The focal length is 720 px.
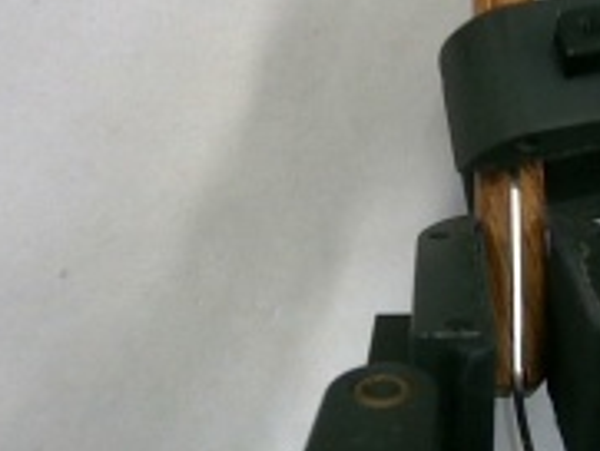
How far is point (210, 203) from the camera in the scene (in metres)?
0.162

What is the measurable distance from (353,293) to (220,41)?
0.065 m

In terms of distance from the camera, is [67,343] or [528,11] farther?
[67,343]

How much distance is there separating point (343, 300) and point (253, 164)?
0.036 metres

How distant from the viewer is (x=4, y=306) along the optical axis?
15.3 cm

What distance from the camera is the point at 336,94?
0.171 m

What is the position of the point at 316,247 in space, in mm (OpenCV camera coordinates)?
(4, 5, 162)

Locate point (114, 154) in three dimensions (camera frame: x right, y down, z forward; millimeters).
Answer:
(-38, -15, 163)

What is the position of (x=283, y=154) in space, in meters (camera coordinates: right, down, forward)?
(-0.003, -0.016, 0.166)

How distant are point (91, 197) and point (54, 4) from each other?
0.044 m

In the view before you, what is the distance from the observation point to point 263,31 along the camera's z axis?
17.3cm

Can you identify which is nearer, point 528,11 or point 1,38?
point 528,11

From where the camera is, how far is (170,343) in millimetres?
154

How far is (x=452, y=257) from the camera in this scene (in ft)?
0.292

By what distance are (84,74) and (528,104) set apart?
0.364 feet

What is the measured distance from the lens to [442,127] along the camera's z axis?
0.563 ft

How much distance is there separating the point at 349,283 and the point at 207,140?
0.145 ft

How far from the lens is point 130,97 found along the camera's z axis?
16.6cm

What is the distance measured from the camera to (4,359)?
151mm

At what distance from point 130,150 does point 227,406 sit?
57 millimetres

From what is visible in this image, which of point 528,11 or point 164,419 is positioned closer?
point 528,11
